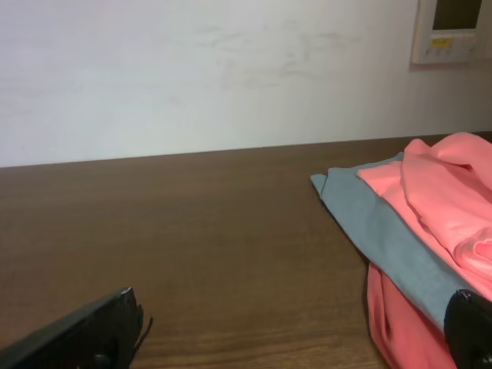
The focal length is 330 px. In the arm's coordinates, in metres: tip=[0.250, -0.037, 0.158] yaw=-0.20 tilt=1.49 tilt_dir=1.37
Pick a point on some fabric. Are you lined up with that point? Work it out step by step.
Fabric: pixel (485, 213)
Spot straight below the gripper: below the image
Error right in the image: about 0.209 m
Error up in the image: about 0.236 m
Image right, in the arm's axes = (cos(yaw), sin(yaw)) = (cos(-0.20), sin(-0.20)) = (0.980, -0.199)
Image up, in the arm's axes = (-sin(yaw), cos(yaw)) = (0.199, 0.980)
Move = error right * image right + error up * image up = 0.209 * (0.980, -0.199) + 0.236 * (0.199, 0.980) = (0.252, 0.190) m
Goal = tip + move = (0.250, -0.037) + (0.252, 0.190) = (0.502, 0.153) m
Length of the move = sqrt(0.252^2 + 0.190^2) = 0.316 m
Lined up (within 0.02 m)? 0.316 >= 0.02, so no
